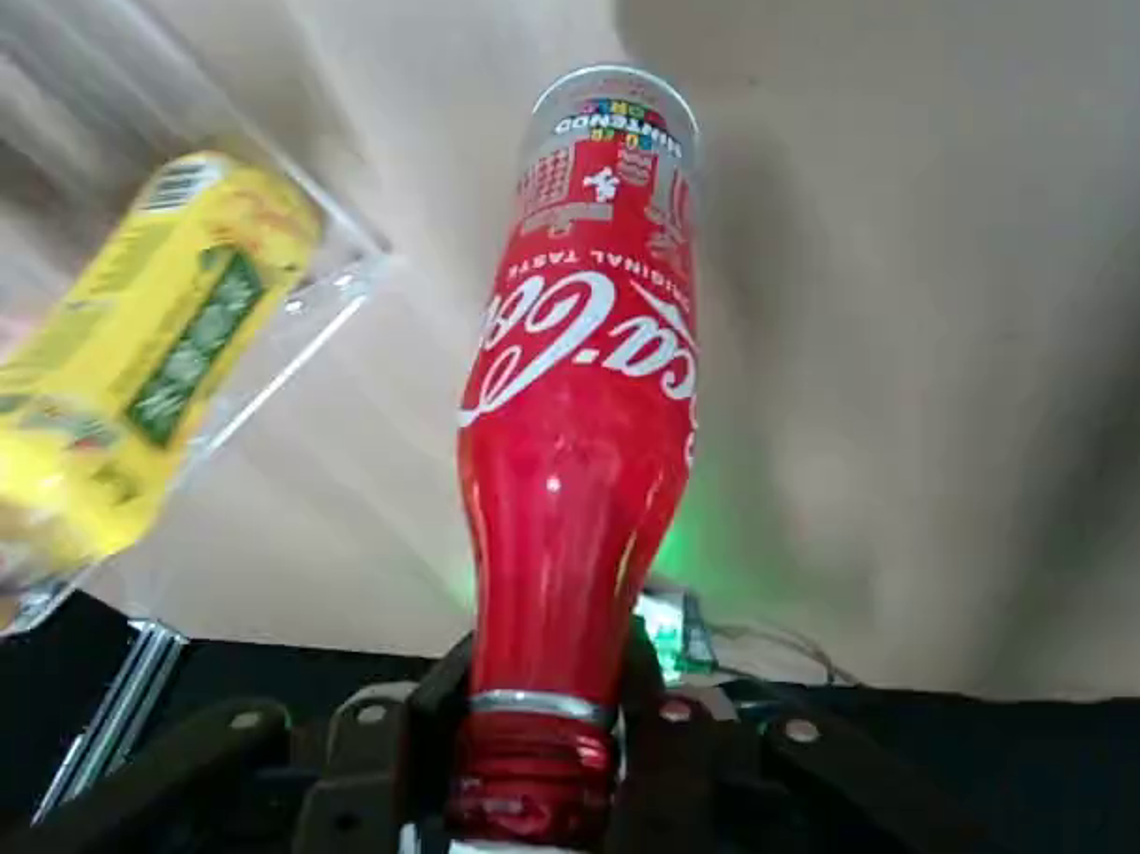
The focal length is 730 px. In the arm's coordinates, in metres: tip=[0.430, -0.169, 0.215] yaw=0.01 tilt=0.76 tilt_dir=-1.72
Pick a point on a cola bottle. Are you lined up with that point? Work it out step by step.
Cola bottle: pixel (579, 426)
Where the gripper would land if it went straight down: (666, 128)
Gap right in the picture ≈ 0.000 m
Gap up in the picture ≈ 0.047 m (measured in the arm's xy plane; from this camera angle, the point appears below the landing spot)
Picture right, in the arm's axes = (cos(yaw), sin(yaw)) = (cos(0.01), sin(0.01)) = (1.000, 0.010)
Picture up, in the arm's axes = (-sin(yaw), cos(yaw)) = (-0.010, 1.000)
Move = gap right × picture right + gap up × picture up = 0.000 × (1.000, 0.010) + 0.047 × (-0.010, 1.000) = (0.000, 0.047) m
Target = tip + move = (0.430, -0.169) + (0.000, 0.047) = (0.430, -0.122) m
Length of the move = √(0.000² + 0.047²) = 0.047 m
Lined up (within 0.02 m)? 0.047 ≥ 0.02, so no
